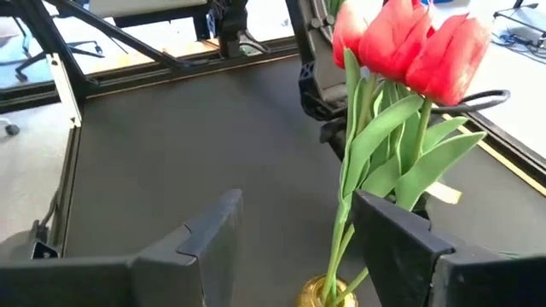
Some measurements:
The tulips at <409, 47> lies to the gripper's right.
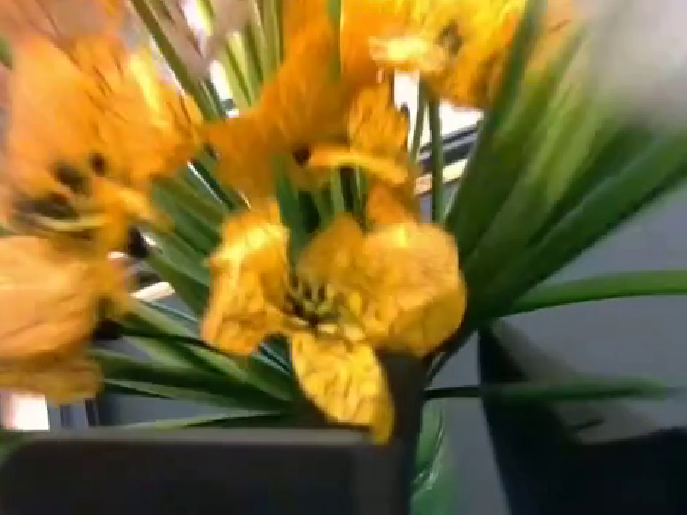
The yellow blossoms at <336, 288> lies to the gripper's left.
